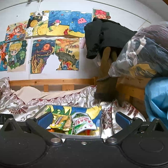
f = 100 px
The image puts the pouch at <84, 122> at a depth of 37 centimetres.
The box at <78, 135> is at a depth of 33 centimetres.
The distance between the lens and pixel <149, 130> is 6 centimetres.
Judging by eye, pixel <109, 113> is 47 centimetres from the camera.
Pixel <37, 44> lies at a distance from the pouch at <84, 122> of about 92 centimetres.
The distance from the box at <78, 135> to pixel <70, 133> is 4 centimetres.
